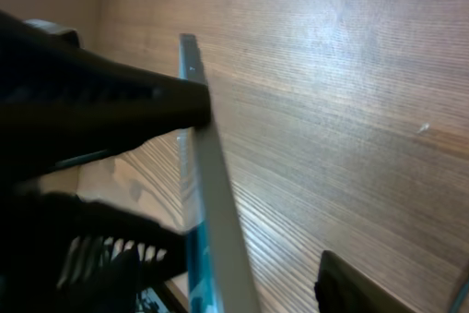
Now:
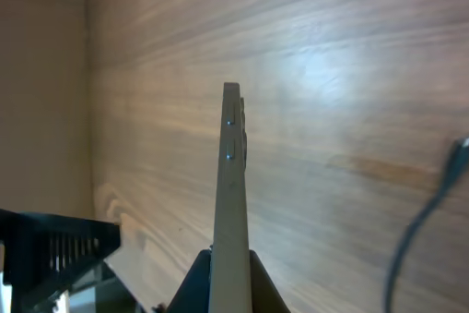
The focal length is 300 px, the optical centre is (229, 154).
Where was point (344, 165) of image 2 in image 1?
[436, 142]
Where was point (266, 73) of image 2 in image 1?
[352, 18]
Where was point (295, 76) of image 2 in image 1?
[394, 26]
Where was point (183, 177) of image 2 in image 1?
hidden
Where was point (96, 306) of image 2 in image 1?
hidden
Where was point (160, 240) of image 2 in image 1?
[161, 194]
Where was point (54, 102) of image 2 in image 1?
[58, 19]
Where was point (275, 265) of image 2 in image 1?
[308, 242]
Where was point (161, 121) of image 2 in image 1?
hidden
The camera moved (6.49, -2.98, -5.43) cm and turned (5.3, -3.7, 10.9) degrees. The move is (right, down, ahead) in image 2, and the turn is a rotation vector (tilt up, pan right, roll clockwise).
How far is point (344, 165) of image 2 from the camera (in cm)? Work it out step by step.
Match in image 1: (436, 142)
Lens distortion: small
Corrected for the turn = (436, 142) rotated by (-5.3, 3.7, -10.9) degrees = (461, 127)
Shift in x = 461 − 344 = 117 px
Pixels from centre = 461 − 229 = 232 px
Depth = (focal length × move right − pixels from centre × move ahead) ÷ shift = (300 × 6.49 − 232 × (-5.43)) ÷ 117 = (1947 − (-1259.76)) ÷ 117 = 3206.76 ÷ 117 = 27.4 cm
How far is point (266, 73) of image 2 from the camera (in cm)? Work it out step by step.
Match in image 1: (352, 18)
Lens distortion: small
Corrected for the turn = (352, 18) rotated by (-5.3, 3.7, -10.9) degrees = (344, 25)
Shift in x = 344 − 266 = 78 px
Pixels from centre = 344 − 229 = 115 px
Depth = (focal length × move right − pixels from centre × move ahead) ÷ shift = (300 × 6.49 − 115 × (-5.43)) ÷ 78 = (1947 − (-624.45)) ÷ 78 = 2571.45 ÷ 78 = 33.0 cm
